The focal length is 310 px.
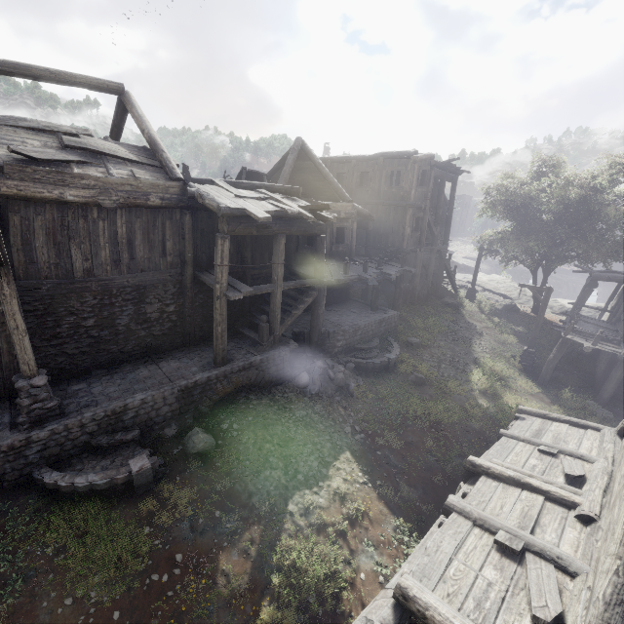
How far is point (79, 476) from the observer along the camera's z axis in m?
7.29

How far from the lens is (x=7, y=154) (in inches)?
307

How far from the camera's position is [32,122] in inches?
348

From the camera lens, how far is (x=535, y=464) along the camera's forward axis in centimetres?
816

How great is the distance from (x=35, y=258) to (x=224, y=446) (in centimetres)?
724

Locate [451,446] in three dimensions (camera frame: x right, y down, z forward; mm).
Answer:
(5126, 4911, 11430)

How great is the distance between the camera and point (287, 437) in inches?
402

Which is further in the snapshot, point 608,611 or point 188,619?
point 188,619

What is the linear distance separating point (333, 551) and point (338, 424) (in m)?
4.10

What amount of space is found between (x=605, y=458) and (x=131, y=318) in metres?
14.3

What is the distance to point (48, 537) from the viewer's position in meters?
6.47

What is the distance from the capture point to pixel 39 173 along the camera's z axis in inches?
311

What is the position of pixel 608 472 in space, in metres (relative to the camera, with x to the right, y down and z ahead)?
(7.24, 3.91, 7.61)

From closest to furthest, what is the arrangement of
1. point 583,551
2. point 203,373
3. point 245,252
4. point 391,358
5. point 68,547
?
point 583,551, point 68,547, point 203,373, point 245,252, point 391,358

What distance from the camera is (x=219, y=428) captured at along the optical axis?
9.91 metres

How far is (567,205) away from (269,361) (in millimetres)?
24924

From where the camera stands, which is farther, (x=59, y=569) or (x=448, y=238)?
(x=448, y=238)

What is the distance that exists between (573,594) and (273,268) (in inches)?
412

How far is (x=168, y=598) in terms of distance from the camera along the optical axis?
242 inches

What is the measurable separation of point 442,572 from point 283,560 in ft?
11.3

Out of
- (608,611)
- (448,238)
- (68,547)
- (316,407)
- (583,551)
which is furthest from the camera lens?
(448,238)

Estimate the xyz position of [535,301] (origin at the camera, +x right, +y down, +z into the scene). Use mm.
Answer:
(20216, -925, 28188)

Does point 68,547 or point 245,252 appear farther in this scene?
point 245,252
